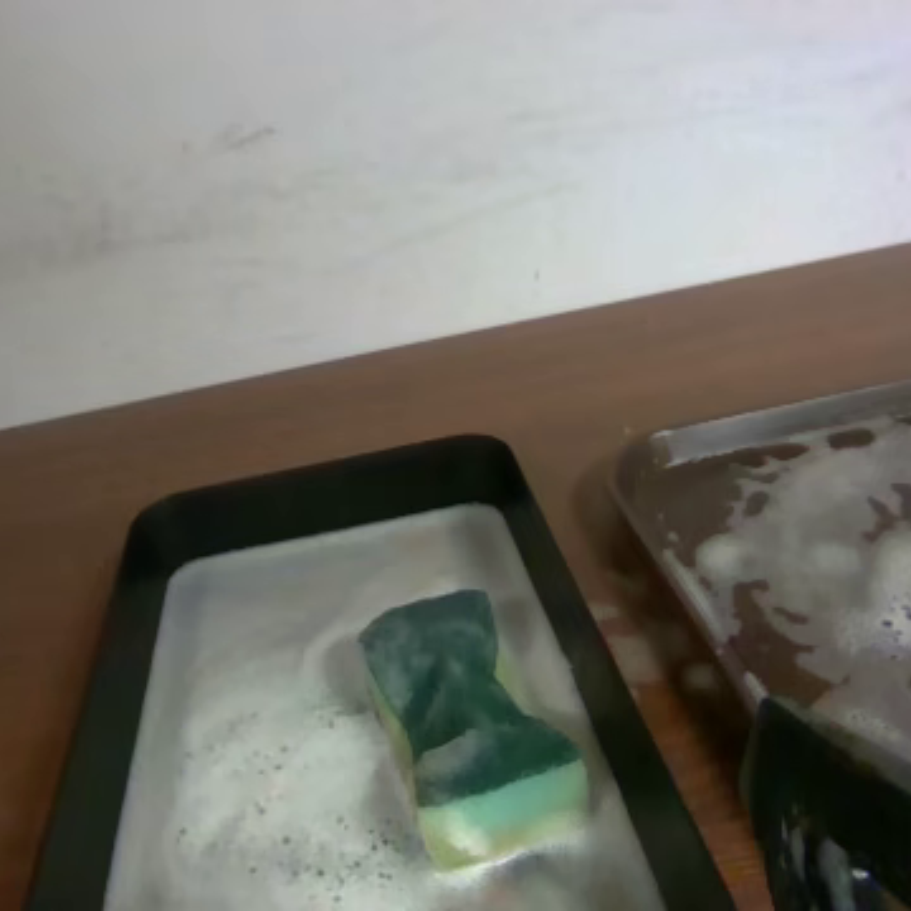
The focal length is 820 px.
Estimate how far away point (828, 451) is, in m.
0.400
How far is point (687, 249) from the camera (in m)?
0.601
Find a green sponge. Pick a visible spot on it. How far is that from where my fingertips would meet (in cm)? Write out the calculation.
Where the fingertips would meet: at (337, 747), depth ≈ 9.5 cm
Green sponge: at (492, 770), depth ≈ 24.7 cm
Forward = object depth - fingertip depth = 24.7 - 9.5 = 15.2 cm
Right of the fingertips ≈ 4.5 cm
Down from the fingertips ≈ 6.1 cm
Straight-line distance = sqrt(forward^2 + right^2 + down^2) = sqrt(15.2^2 + 4.5^2 + 6.1^2) = 17.0 cm
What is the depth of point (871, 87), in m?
0.552
